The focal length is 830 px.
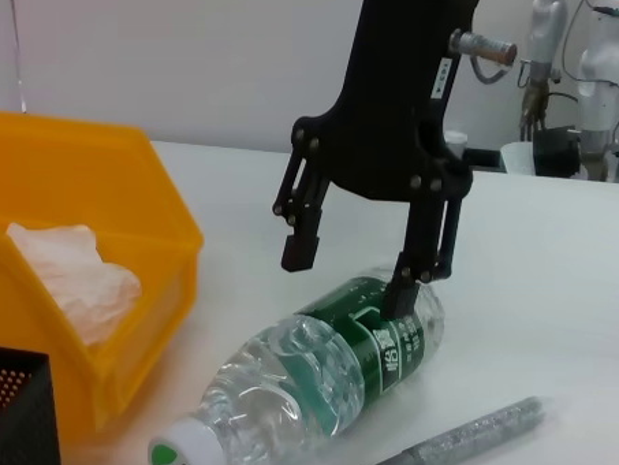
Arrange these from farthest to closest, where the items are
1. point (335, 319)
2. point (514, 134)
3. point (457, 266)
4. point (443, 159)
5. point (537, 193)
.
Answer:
1. point (514, 134)
2. point (537, 193)
3. point (457, 266)
4. point (335, 319)
5. point (443, 159)

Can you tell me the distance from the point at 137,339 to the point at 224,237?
23.1 cm

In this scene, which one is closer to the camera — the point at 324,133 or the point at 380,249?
the point at 324,133

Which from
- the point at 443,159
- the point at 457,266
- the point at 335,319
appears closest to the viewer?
the point at 443,159

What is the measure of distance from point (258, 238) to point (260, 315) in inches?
4.24

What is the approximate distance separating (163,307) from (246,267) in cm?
15.6

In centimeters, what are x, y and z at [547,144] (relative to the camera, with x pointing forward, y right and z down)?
(220.7, 61.8, -22.9)

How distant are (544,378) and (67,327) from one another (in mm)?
269

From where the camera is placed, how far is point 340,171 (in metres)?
0.364

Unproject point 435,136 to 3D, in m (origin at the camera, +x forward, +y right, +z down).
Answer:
(0.353, 0.053, -0.040)

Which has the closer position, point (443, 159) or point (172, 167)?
point (443, 159)

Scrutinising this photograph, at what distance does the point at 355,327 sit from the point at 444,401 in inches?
3.32

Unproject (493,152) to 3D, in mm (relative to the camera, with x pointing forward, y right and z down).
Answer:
(2626, 573, -249)

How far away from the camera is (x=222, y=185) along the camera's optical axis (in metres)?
0.702

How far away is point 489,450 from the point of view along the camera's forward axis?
41.1cm

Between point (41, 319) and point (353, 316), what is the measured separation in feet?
0.473

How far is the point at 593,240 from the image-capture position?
2.091ft

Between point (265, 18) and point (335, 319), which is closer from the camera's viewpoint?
point (335, 319)

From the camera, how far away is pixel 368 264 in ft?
1.917

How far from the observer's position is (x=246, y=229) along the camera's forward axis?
0.629 meters

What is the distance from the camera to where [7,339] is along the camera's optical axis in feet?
1.148

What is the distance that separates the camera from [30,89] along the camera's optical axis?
79.4cm

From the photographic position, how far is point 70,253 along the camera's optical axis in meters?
0.439
